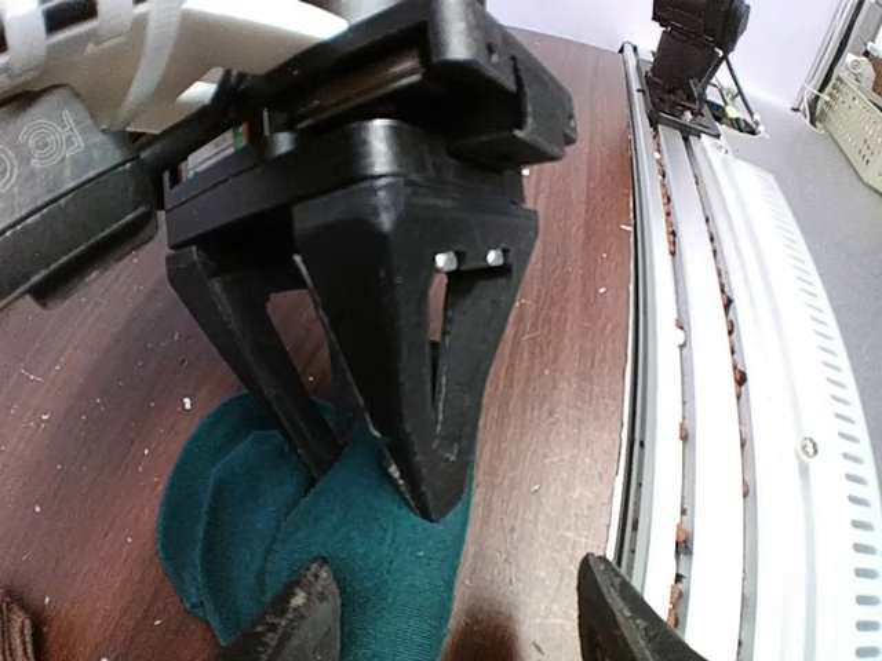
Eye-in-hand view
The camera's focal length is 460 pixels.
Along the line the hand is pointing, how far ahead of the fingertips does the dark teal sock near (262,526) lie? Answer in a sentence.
Only counting the approach direction, the dark teal sock near (262,526) is forward of the fingertip plane by 2.2 centimeters.
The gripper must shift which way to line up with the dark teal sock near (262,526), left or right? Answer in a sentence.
The dark teal sock near (262,526) is positioned to the gripper's left.
